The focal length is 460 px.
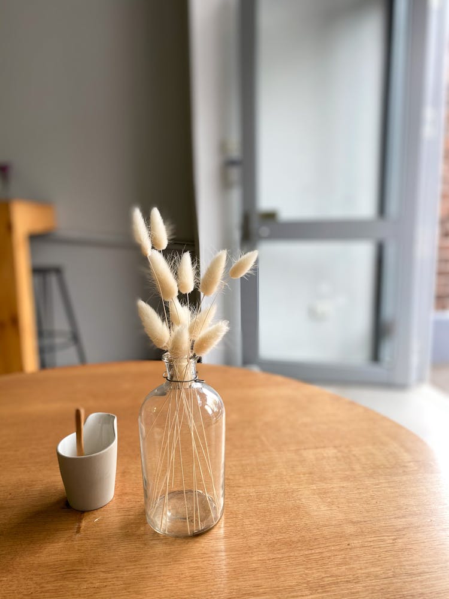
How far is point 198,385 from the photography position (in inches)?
20.8

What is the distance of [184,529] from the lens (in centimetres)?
53

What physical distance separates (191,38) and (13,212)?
1.17m

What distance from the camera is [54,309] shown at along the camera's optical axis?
2707mm

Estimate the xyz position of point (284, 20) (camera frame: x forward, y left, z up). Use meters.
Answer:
(2.33, -0.31, 1.42)

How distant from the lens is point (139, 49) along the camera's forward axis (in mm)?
2439

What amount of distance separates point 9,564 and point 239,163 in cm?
214

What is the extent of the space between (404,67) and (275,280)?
3.99 feet

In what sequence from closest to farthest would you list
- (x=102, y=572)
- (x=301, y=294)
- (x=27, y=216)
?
(x=102, y=572) < (x=27, y=216) < (x=301, y=294)

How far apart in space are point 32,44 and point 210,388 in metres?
2.68

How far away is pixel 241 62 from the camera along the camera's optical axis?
2230 millimetres

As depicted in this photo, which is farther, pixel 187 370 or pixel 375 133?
pixel 375 133

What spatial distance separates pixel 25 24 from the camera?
248 cm

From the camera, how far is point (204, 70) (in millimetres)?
2238

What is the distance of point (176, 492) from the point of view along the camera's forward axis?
0.55 m

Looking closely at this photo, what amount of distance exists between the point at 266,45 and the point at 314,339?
159cm

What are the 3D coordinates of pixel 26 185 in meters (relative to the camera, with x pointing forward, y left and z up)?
(2.65, 1.15, 0.66)

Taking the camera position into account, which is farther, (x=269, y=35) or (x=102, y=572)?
(x=269, y=35)

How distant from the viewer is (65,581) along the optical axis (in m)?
0.47

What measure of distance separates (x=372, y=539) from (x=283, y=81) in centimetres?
234

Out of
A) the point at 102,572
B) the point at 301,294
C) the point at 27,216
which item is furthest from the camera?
the point at 301,294

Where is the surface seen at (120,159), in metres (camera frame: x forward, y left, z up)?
(2.55, 0.58, 0.78)
